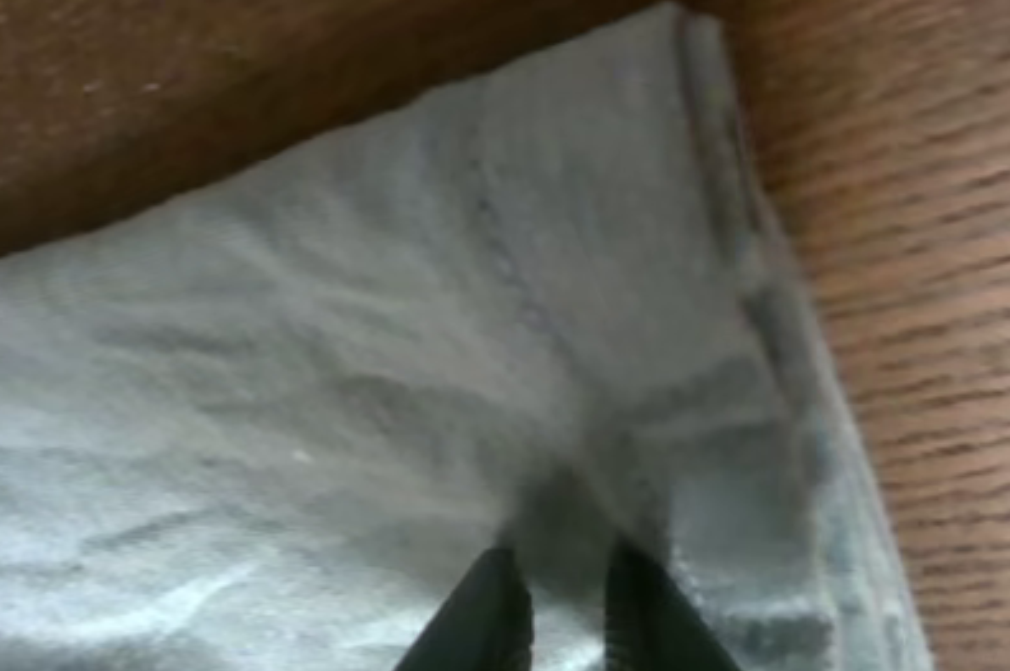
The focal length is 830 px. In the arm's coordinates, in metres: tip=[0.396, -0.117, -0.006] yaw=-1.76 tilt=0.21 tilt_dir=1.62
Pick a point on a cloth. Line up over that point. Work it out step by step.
Cloth: pixel (156, 456)
Where the gripper would land: (564, 590)
Offset right in the picture ≈ -0.053 m
Offset up in the picture ≈ 0.009 m
Picture right, in the arm's axes = (cos(yaw), sin(yaw)) = (cos(-1.76), sin(-1.76)) = (-0.188, -0.982)
Picture up, in the arm's axes = (-sin(yaw), cos(yaw)) = (0.982, -0.188)
Move = offset right * picture right + offset up * picture up = -0.053 * (-0.188, -0.982) + 0.009 * (0.982, -0.188) = (0.019, 0.050) m
Goal = tip + move = (0.396, -0.117) + (0.019, 0.050) = (0.415, -0.067) m
Length of the move = sqrt(0.019^2 + 0.050^2) = 0.053 m
Lined up before moving (within 0.02 m)? 0.053 >= 0.02, so no
